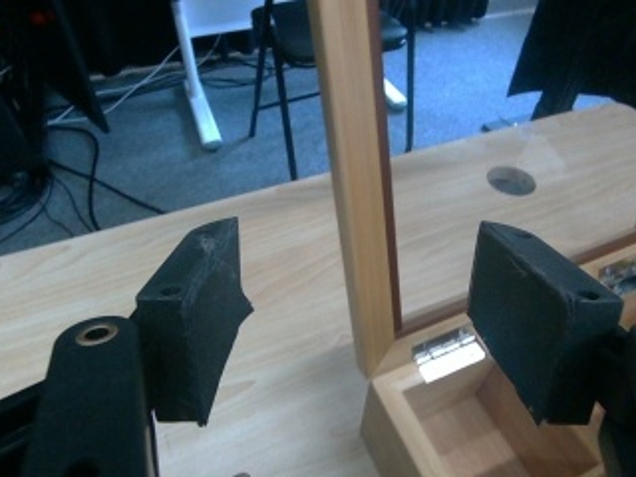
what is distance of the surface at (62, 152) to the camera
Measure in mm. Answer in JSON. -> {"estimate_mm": 1503}
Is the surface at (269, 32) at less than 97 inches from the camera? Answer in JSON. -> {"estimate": true}
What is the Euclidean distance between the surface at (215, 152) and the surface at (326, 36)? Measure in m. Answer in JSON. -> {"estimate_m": 1.419}
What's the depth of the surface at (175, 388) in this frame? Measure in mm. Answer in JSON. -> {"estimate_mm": 75}
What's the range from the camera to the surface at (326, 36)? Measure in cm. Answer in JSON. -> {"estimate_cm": 15.1}
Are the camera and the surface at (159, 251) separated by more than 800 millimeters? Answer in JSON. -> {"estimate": false}
